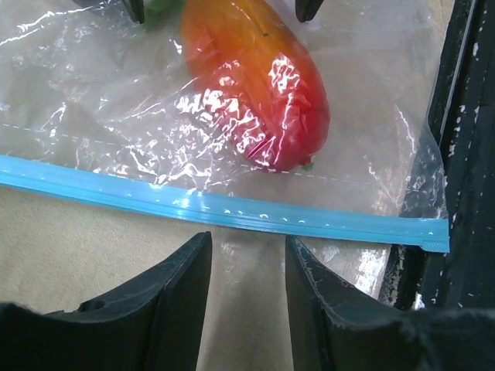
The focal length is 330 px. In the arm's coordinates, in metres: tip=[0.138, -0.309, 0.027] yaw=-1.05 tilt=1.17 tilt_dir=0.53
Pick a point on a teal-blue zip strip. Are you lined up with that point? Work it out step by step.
Teal-blue zip strip: pixel (92, 188)
Where the gripper would land if lowered vertically: (250, 248)
Gap right in the picture ≈ -0.065 m
Gap up in the picture ≈ 0.019 m
Picture right, in the arm's axes = (cos(yaw), sin(yaw)) = (cos(-1.05), sin(-1.05)) = (0.498, -0.867)
Picture up, in the arm's axes = (-sin(yaw), cos(yaw)) = (0.867, 0.498)
Move = gap right × picture right + gap up × picture up = -0.065 × (0.498, -0.867) + 0.019 × (0.867, 0.498) = (-0.016, 0.066) m
Goal = tip + move = (0.138, -0.309) + (-0.016, 0.066) = (0.122, -0.243) m
Length of the move = √((-0.016)² + 0.066²) = 0.068 m
Lined up (within 0.02 m)? 0.068 ≥ 0.02, so no
